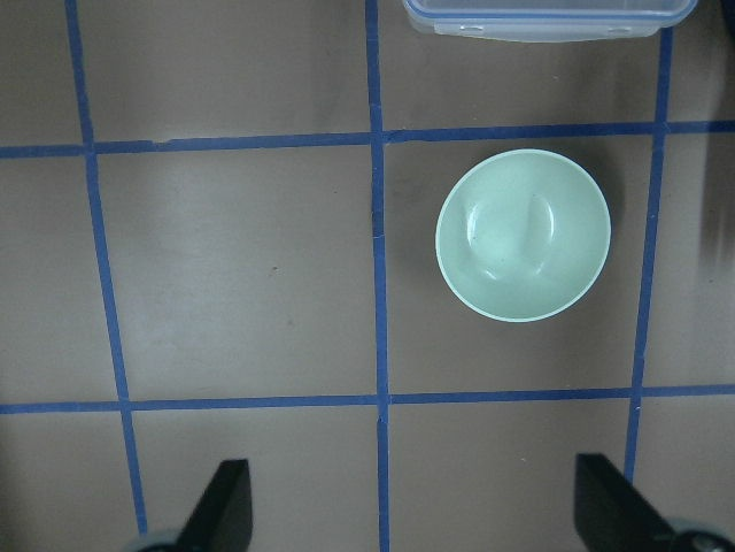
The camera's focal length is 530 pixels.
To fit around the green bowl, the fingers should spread 5.3in.
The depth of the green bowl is 18.1in.
